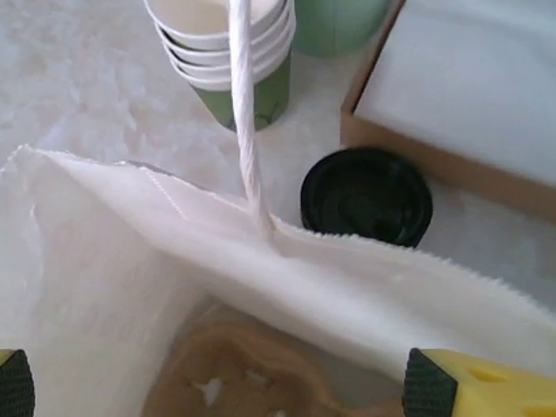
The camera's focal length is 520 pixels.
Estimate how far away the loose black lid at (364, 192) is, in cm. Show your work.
Real size: about 8.9 cm
Edge pixels: (303, 182), (432, 204)
Size in the image = sqrt((432 - 303)^2 + (204 - 182)^2) = 131 px
Distance from the camera = focal length * real size / size in the image = 520 * 8.9 / 131 = 35.3 cm
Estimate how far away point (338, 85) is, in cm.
43.6
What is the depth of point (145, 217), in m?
0.193
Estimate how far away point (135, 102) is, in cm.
47.2
